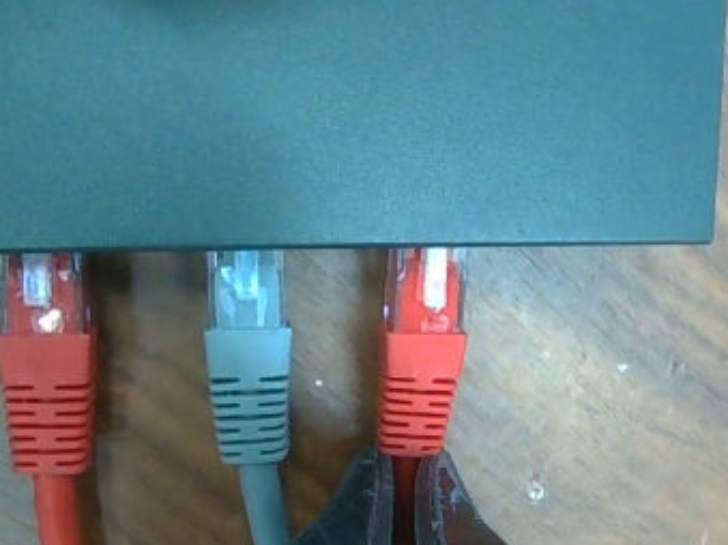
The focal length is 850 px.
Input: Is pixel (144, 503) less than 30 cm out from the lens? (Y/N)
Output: Y.
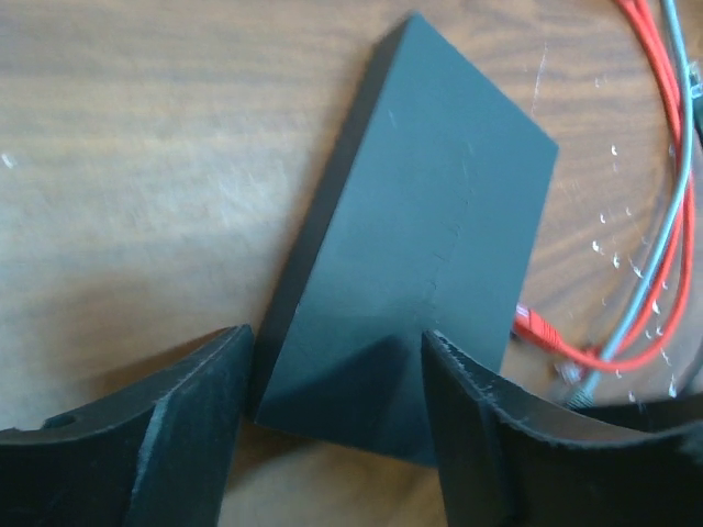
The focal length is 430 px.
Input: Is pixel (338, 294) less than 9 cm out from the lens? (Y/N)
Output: N.
